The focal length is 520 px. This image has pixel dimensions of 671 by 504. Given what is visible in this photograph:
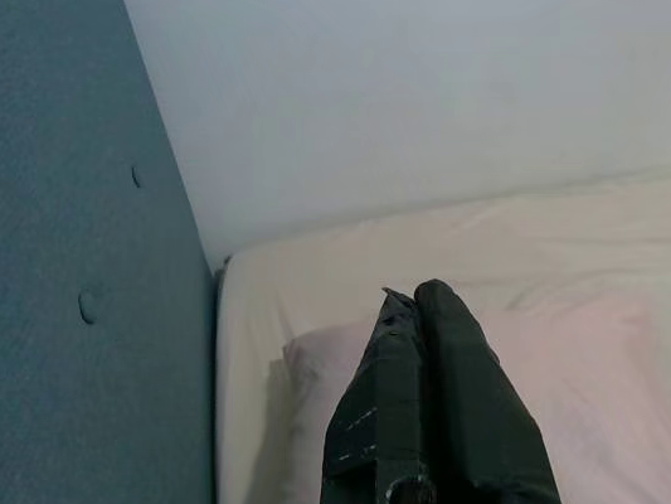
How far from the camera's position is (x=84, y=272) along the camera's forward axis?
1.193ft

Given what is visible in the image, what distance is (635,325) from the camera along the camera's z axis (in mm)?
512

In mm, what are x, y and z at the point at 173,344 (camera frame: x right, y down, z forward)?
(-172, 99, 555)

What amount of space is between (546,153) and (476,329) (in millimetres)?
914

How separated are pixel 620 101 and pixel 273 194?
0.62 meters

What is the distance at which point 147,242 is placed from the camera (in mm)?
537

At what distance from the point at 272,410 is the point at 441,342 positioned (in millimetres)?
591

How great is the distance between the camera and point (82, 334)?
0.34 m

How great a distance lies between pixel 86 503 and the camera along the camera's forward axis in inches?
11.72

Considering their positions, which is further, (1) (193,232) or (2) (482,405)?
(1) (193,232)

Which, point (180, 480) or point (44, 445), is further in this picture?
point (180, 480)

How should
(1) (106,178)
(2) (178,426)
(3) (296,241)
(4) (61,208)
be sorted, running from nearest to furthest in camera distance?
(4) (61,208) < (1) (106,178) < (2) (178,426) < (3) (296,241)

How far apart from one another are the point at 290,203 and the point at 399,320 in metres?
0.79

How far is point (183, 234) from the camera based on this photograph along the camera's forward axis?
2.414 feet

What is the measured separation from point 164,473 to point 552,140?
0.80 m

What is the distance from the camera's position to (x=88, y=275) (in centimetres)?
37.0

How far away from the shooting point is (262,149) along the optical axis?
2.681 feet

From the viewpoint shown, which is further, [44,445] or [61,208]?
[61,208]

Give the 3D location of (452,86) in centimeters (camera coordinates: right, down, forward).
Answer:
(18.8, -26.6, 81.6)

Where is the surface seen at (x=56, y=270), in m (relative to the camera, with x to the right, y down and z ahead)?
(-0.171, 0.011, 0.322)

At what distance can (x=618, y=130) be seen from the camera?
2.965 ft

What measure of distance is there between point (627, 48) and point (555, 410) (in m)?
0.71

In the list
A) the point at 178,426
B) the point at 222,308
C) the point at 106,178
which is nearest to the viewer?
the point at 106,178
